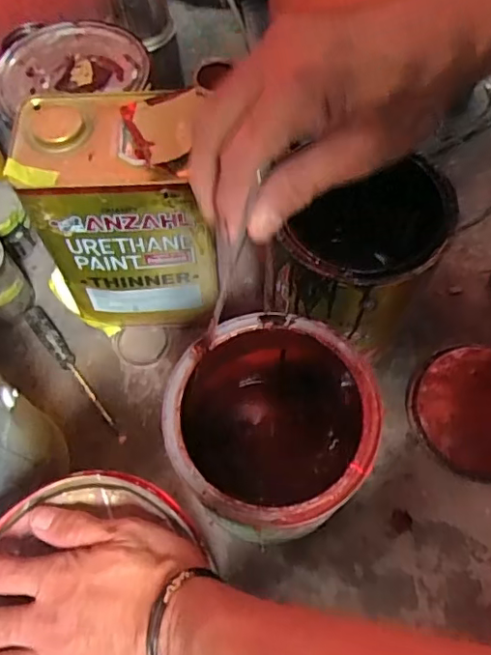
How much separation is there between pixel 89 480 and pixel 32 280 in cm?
36.5

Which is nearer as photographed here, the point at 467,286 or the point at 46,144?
the point at 46,144

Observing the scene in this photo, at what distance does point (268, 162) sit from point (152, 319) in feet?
1.25

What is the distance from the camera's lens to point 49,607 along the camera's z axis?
0.33 meters

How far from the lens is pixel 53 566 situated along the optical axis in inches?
13.40

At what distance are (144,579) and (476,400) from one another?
1.392 feet

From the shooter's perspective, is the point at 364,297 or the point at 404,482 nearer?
the point at 364,297

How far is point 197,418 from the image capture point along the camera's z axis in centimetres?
57.3

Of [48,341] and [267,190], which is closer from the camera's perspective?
[267,190]

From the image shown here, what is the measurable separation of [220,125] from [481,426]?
1.520ft

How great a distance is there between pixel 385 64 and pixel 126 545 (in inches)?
11.76

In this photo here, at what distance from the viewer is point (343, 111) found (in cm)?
26.1

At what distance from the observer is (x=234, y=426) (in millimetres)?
580

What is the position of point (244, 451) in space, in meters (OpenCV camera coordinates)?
(-0.002, 0.127, 0.579)

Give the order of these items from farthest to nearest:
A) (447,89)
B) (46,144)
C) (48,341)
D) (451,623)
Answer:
(48,341) → (451,623) → (46,144) → (447,89)

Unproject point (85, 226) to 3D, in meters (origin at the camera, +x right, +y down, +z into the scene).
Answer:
(-0.136, -0.086, 0.476)

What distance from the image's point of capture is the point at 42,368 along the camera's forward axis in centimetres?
62.9

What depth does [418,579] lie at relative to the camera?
55.4cm

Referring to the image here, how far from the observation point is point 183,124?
46.0 centimetres

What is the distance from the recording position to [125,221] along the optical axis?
0.47 m

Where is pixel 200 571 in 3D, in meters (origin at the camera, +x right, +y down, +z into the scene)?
(-0.027, 0.145, 0.337)

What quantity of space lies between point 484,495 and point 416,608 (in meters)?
0.13

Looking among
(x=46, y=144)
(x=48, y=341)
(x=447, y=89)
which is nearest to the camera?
(x=447, y=89)
